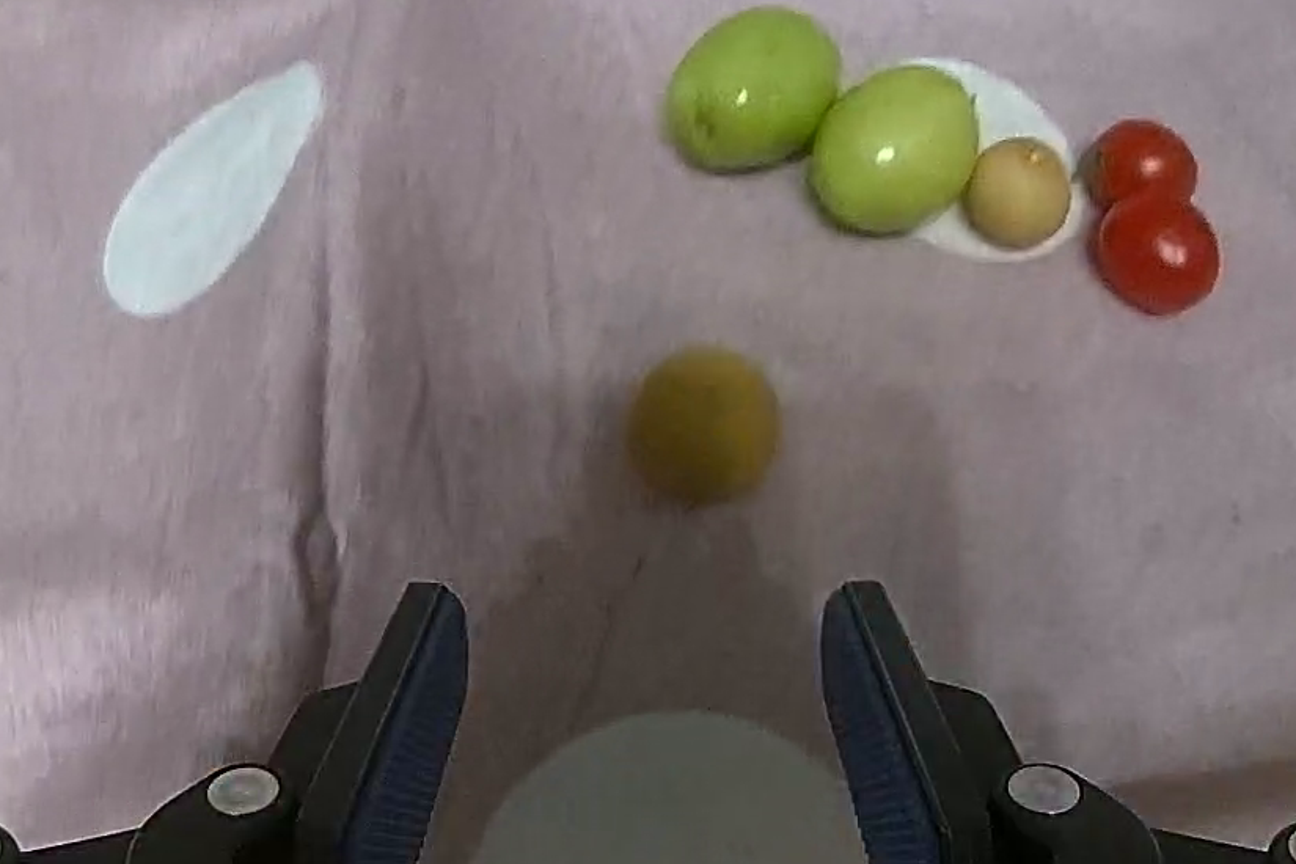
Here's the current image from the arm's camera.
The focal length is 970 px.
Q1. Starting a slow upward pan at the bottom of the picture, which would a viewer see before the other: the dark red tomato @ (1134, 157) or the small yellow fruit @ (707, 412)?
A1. the small yellow fruit

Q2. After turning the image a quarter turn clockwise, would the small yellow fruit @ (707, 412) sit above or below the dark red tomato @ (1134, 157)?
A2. above

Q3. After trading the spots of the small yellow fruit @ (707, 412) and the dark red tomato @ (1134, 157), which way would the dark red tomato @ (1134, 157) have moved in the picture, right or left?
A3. left

